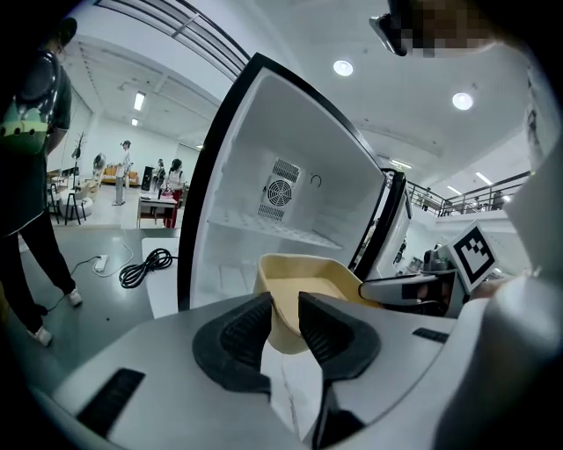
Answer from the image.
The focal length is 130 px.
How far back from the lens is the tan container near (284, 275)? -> about 17.7 cm
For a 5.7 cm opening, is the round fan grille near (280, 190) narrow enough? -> nope
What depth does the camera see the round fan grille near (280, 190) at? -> about 40.1 cm
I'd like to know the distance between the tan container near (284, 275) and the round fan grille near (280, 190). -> about 28.7 cm
